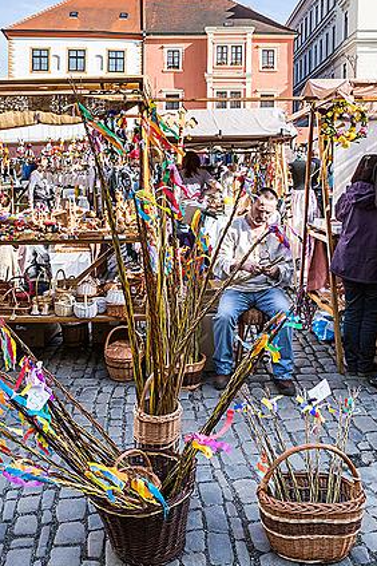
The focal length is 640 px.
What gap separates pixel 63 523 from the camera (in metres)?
2.81

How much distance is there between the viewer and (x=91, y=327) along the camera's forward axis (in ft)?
18.2

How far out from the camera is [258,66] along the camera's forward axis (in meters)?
32.0

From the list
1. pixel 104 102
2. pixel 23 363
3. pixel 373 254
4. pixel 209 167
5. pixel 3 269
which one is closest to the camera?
pixel 23 363

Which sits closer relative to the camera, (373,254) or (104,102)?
(373,254)

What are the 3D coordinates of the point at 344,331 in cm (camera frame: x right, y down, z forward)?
(115, 35, 477)

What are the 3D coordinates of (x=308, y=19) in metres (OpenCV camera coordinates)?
(8.41, -18.47, 43.92)

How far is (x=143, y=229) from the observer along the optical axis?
2.37m

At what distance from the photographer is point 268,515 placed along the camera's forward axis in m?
2.49

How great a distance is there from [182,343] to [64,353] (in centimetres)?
306

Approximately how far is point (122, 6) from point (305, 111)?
31.3 meters

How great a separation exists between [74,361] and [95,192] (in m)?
2.98

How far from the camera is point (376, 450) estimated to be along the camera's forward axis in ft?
11.6

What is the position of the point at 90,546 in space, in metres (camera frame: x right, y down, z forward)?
(-0.40, 1.05, 2.63)

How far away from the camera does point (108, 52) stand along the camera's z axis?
32.0 m

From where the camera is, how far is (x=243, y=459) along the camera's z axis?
3406mm

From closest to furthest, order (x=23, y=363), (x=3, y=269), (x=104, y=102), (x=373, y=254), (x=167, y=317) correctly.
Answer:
(x=23, y=363), (x=167, y=317), (x=373, y=254), (x=104, y=102), (x=3, y=269)

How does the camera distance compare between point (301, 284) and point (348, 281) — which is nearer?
point (348, 281)

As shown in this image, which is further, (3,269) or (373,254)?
(3,269)

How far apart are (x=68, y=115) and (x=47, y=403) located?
391 centimetres

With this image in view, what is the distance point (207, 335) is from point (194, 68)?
29.5 meters

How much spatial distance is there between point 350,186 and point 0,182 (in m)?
5.51

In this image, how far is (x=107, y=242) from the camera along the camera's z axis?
17.3ft
